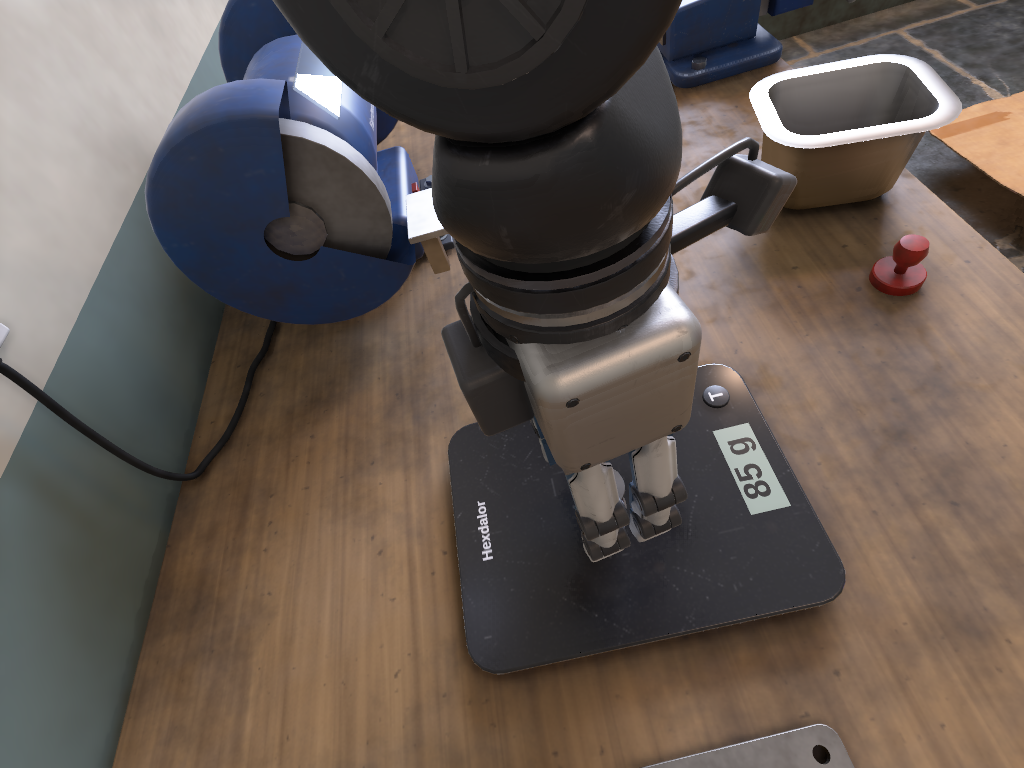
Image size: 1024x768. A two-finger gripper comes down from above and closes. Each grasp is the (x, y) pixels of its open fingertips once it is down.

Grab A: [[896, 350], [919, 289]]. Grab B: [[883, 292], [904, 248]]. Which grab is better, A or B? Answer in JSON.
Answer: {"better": "B", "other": "finger_hits_object"}

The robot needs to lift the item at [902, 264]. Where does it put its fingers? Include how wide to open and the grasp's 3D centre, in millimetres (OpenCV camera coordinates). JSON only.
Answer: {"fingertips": [[867, 264], [932, 281]], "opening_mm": 44, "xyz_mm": [299, -86, 402]}

